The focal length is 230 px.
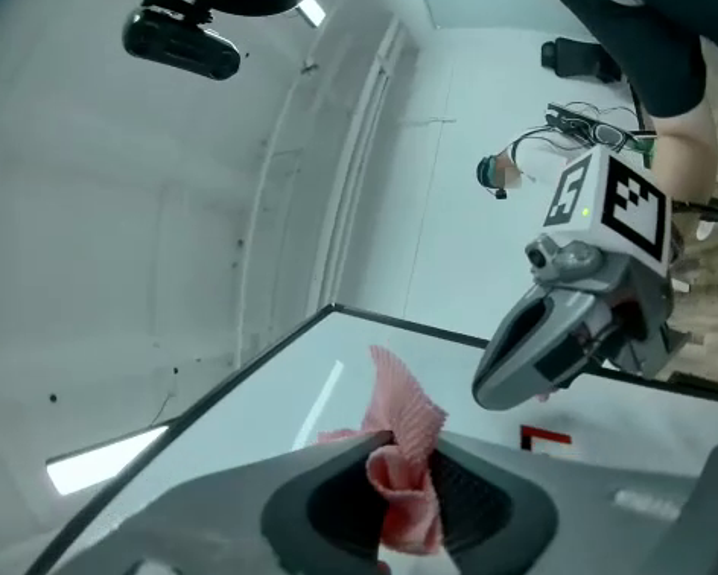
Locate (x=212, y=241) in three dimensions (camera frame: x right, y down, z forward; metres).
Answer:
(-1.374, -0.450, 2.021)

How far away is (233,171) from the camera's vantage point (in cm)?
203.9

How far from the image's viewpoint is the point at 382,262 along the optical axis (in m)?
2.274

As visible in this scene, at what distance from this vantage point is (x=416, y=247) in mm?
2097

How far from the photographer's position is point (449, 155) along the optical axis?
1947mm

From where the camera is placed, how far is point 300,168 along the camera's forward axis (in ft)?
7.146

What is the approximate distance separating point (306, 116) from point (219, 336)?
2417 mm

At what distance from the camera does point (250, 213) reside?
2.292 m

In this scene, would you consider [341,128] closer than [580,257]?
No

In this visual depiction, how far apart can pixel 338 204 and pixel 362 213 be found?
2.006 ft

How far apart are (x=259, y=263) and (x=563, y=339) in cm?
261.5

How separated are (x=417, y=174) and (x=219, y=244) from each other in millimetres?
2002

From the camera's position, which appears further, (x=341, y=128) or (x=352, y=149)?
(x=341, y=128)

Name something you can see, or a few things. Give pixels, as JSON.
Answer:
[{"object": "pink cloth", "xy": [409, 405]}]

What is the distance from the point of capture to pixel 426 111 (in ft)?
6.803

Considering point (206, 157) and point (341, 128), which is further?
point (341, 128)

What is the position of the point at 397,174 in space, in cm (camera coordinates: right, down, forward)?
(36.6, -116.3, 222.0)

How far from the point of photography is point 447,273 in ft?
6.365
